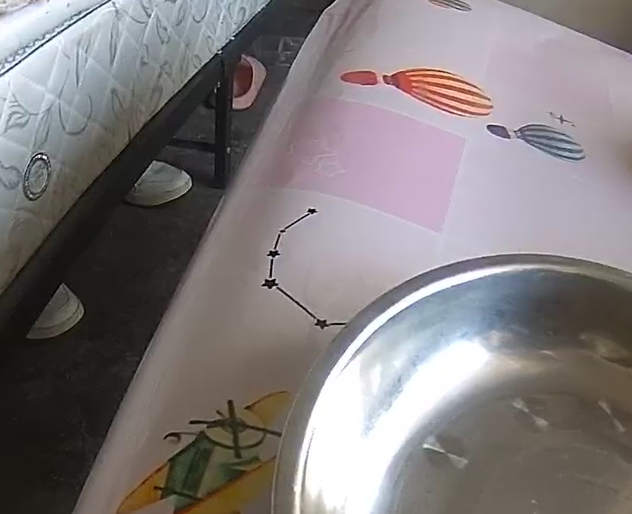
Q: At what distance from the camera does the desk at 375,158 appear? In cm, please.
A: 32.1
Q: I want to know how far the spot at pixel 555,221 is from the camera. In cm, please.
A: 30.6
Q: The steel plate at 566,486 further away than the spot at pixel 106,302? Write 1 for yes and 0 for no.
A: 0
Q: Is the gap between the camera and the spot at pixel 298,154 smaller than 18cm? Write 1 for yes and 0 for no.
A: 0
